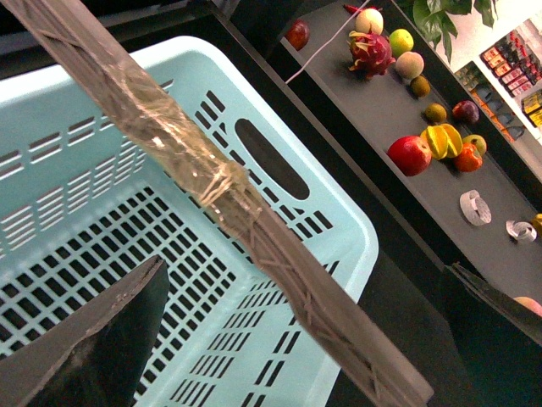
### Which way and how far, horizontally and vertically, to line the fingers up with the handle @ <212, 181> in millimetres? Tell me briefly.
Move 30 millimeters to the left and 17 millimeters up.

### how far do I still have to push forward to be even with the handle @ <212, 181>
(Unit: millimetres) Tell me briefly.
25 millimeters more.

### How far are you from the basket @ <339, 246>? Measure from the fingertips. (Unit: millimetres) Tell me briefly.
Roughly 274 millimeters.

